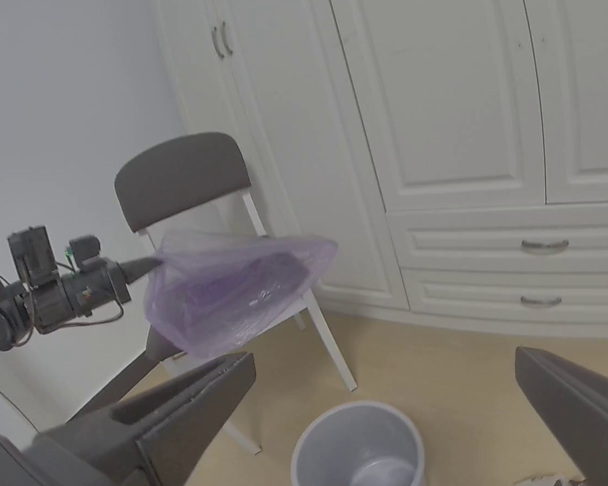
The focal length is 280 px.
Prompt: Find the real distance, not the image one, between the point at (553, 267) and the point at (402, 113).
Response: ~51.7 cm

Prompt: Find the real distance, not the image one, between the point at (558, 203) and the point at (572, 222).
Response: ~5.5 cm

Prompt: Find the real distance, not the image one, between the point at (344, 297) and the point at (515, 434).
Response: ~70.0 cm

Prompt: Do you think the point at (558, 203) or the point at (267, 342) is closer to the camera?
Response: the point at (558, 203)

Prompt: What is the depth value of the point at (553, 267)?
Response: ~50.2 cm

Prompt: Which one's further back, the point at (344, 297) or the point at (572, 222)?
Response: the point at (344, 297)

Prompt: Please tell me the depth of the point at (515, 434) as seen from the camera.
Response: ~46.7 cm

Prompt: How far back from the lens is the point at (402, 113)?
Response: ~56.2 cm

